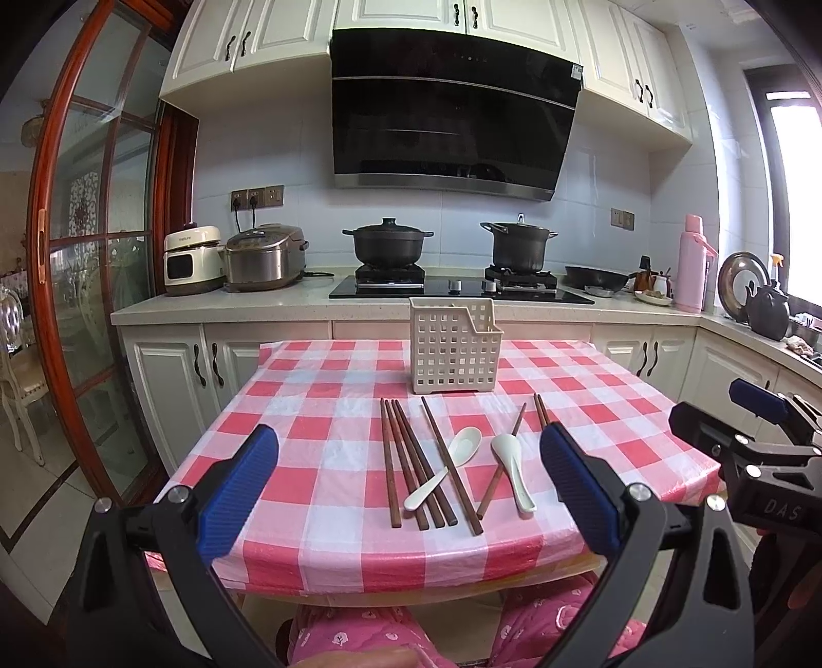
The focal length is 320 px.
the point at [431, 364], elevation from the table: 55 mm
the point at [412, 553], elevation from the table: 0 mm
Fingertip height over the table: 178 mm
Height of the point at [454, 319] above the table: 129 mm
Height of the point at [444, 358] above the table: 66 mm
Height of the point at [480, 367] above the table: 47 mm
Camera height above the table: 251 mm
